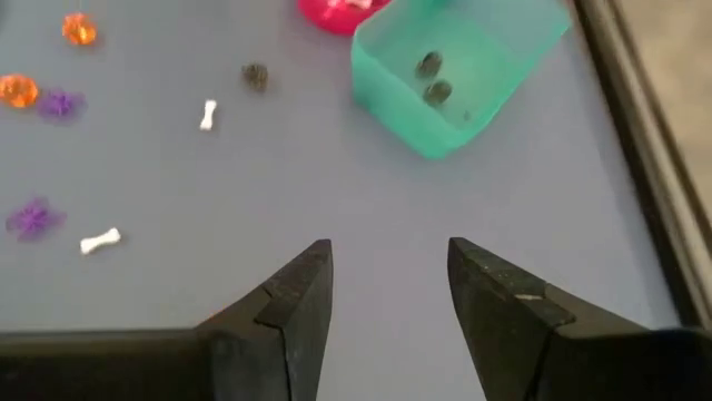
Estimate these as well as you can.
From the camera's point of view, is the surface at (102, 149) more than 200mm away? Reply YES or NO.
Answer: YES
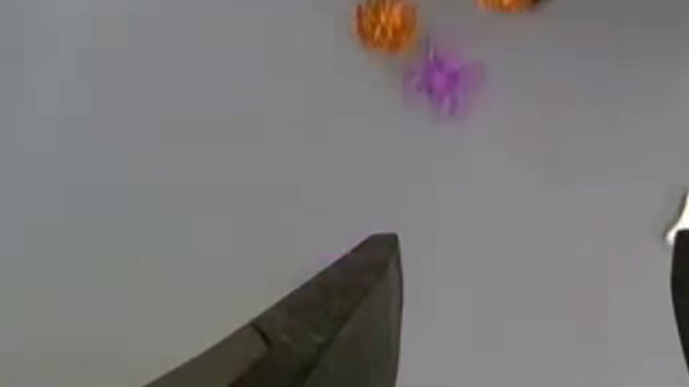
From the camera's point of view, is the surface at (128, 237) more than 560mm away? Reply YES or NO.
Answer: NO
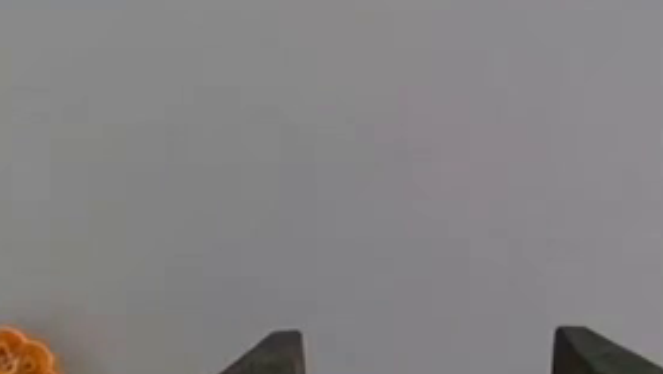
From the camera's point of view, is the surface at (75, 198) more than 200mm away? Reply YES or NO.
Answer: NO
